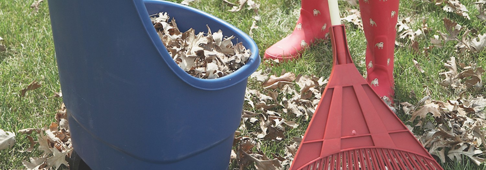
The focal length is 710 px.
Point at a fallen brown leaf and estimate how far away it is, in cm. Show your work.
Pixel: (280, 78)
Endpoints: (262, 84), (295, 75)
Apparent size = √((295 - 262)² + (84 - 75)²) = 34 px
Physical size ≈ 13.2 cm
Depth = focal length · physical size / apparent size = 710 · 13.2 / 34 = 275.6 cm
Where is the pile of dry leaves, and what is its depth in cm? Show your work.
Pixel: (201, 49)
Endpoints: (150, 18), (241, 66)
Apparent size = √((241 - 150)² + (66 - 18)²) = 103 px
Physical size ≈ 30.8 cm
Depth = focal length · physical size / apparent size = 710 · 30.8 / 103 = 212.3 cm
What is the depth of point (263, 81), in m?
2.751
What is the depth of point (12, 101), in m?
2.583
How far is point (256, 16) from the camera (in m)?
3.226
